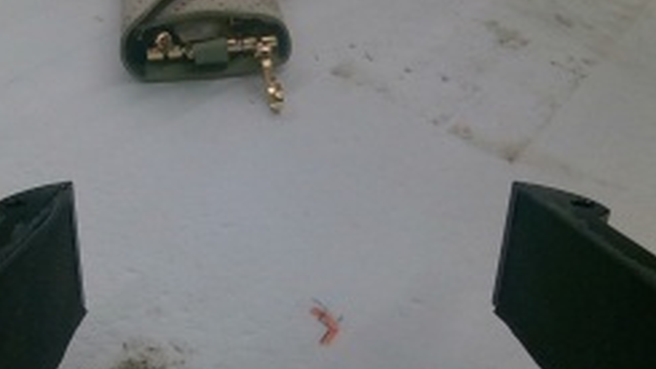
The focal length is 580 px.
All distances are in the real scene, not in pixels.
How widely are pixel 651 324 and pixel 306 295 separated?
92 millimetres

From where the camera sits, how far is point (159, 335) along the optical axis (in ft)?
0.465

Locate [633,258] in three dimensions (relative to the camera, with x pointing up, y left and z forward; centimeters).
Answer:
(-1.0, -3.9, 8.1)

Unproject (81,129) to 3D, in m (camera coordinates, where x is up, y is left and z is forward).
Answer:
(0.019, 0.085, 0.192)

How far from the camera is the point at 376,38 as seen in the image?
24.9cm

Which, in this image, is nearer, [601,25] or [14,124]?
[14,124]

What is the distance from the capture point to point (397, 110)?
215 millimetres

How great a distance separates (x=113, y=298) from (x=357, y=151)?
0.093m

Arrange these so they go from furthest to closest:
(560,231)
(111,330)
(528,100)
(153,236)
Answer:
(528,100), (153,236), (111,330), (560,231)

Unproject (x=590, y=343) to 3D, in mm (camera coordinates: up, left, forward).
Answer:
(-22, -36, 87)

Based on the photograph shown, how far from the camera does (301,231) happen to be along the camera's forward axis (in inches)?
6.74

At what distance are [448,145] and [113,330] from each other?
12.4 cm

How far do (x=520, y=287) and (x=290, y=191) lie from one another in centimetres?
9.1

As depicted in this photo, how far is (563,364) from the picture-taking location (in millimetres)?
92

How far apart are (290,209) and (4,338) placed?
11.2cm

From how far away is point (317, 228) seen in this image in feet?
0.566

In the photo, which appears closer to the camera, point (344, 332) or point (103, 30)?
point (344, 332)

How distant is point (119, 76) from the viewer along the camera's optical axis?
21.5 centimetres

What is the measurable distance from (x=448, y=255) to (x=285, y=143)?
0.212ft

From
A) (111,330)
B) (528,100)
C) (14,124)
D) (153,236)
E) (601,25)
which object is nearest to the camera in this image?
(111,330)

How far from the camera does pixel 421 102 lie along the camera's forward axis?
0.220 m

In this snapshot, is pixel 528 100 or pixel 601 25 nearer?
pixel 528 100

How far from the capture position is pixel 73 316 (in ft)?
0.306
